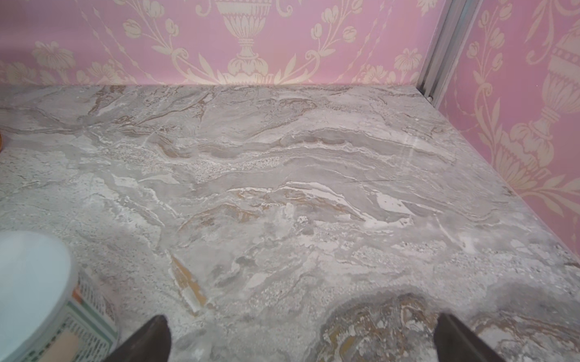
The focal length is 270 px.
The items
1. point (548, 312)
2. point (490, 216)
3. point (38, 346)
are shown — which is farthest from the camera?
point (490, 216)

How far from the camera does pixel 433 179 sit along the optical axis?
11.44 inches

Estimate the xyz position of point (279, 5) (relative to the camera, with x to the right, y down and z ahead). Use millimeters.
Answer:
(-15, -236, 391)

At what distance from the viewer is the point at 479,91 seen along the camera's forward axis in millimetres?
400

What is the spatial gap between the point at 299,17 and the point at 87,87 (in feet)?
1.054

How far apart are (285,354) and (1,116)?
0.419 m

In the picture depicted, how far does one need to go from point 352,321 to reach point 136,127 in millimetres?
309

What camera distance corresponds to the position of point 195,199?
25.8cm

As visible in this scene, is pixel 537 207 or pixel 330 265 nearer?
pixel 330 265

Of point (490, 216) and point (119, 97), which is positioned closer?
point (490, 216)

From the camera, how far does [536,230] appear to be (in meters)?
0.245

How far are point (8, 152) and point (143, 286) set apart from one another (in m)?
0.232

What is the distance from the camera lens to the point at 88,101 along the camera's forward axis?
37.4 centimetres

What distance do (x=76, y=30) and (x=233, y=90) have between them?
0.219 metres

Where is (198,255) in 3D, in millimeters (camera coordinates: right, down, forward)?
(-71, 54, 218)

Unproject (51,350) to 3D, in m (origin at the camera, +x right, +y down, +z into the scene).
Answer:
(-0.101, 0.067, 0.122)

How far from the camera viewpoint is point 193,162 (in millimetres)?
295

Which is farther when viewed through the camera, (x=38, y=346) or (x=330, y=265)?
(x=330, y=265)

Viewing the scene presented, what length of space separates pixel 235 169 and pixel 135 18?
0.264 metres

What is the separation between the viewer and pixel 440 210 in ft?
0.851

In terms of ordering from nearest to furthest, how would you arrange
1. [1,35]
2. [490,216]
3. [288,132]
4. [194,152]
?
[490,216] < [194,152] < [288,132] < [1,35]

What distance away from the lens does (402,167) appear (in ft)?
0.991

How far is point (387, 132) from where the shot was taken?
351 mm
